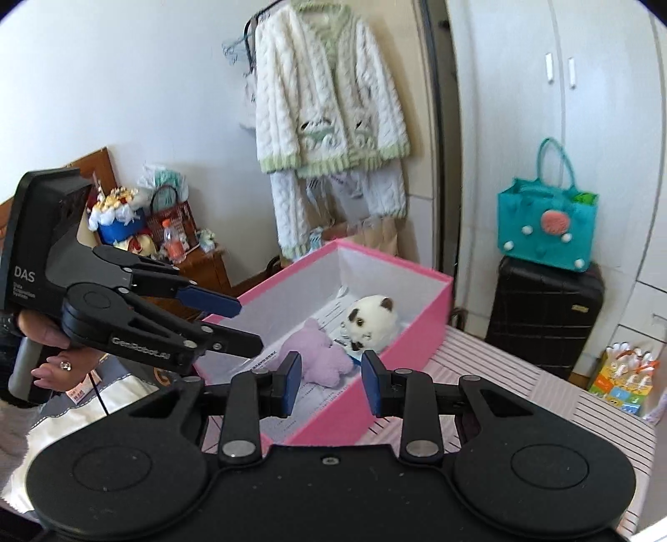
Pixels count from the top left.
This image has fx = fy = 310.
Compute the depth of the purple plush at column 317, row 355 in camera coordinates. (in metres) Number only.
Answer: 0.376
Tell me the distance from the viewpoint to the spot at column 442, row 348. (in metres) Number only.
Answer: 0.407
How far is the white panda plush at column 373, row 323 away from the pink box at column 421, row 334 (metres)? Number only.
Answer: 0.058
Camera distance of the white panda plush at column 373, row 323 (metres)? Number only.
Answer: 0.359
Which one is more distant from the lens: the pink box at column 421, row 334 or the spot at column 573, row 366?
Answer: spot at column 573, row 366
Tell me how far into the scene the spot at column 403, row 58 sits, measured from the camera. (in metres) Number only.
Answer: 0.896
